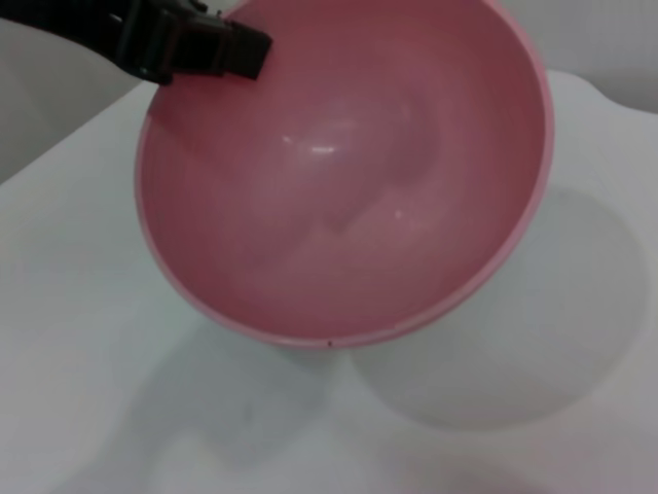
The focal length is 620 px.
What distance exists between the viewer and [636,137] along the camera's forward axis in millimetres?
379

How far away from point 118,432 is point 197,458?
0.06 meters

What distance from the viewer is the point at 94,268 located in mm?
446

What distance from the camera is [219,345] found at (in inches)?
14.15

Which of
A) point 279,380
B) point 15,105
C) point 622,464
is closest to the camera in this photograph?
point 622,464

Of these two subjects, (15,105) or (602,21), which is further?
(15,105)

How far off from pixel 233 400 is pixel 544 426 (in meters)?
0.15

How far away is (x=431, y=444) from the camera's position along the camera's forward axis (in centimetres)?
28.1

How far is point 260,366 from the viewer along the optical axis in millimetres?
340

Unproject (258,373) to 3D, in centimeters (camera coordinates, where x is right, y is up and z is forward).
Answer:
(-4.2, -6.7, 33.7)

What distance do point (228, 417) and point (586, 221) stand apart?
219mm

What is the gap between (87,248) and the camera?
0.46 metres

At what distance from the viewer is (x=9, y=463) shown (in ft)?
1.13

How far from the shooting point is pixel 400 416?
295 millimetres

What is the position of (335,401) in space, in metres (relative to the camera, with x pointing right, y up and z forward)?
(0.000, -0.076, 0.311)

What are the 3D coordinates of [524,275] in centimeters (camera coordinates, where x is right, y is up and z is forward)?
(10.0, -1.4, 33.1)

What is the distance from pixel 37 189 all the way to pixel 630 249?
1.544ft

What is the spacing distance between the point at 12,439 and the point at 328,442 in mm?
190

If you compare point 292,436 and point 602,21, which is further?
point 602,21

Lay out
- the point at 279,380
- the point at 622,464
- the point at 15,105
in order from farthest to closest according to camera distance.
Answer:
the point at 15,105, the point at 279,380, the point at 622,464

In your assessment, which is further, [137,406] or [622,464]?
[137,406]

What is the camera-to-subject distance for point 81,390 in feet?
1.20

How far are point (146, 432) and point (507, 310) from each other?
199 millimetres
